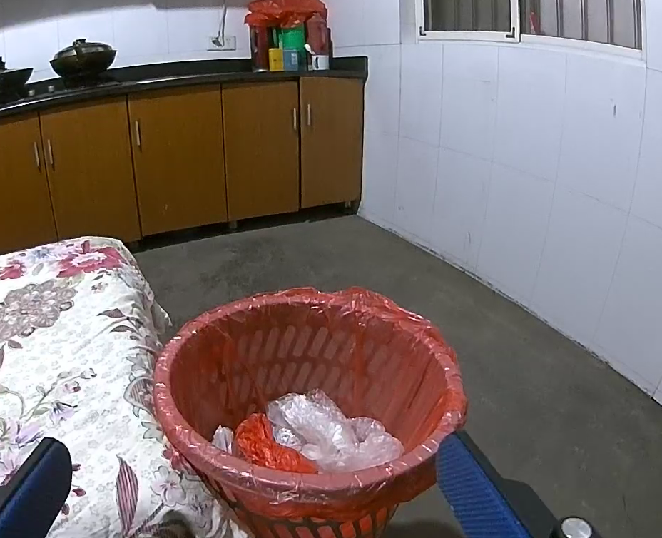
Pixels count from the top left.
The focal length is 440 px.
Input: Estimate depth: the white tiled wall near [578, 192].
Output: 1.26 m
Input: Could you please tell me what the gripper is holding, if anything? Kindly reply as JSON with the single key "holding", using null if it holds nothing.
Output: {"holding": null}
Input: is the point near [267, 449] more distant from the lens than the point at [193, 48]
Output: No
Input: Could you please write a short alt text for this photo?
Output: A lined basket-style bin stands beside a table or bed with a floral cover in a tiled kitchen.
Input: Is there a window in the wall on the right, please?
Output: Yes, there is.
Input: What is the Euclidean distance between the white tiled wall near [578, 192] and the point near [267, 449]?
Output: 1.31 m
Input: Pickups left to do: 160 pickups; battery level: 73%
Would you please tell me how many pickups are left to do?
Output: 160 pickups
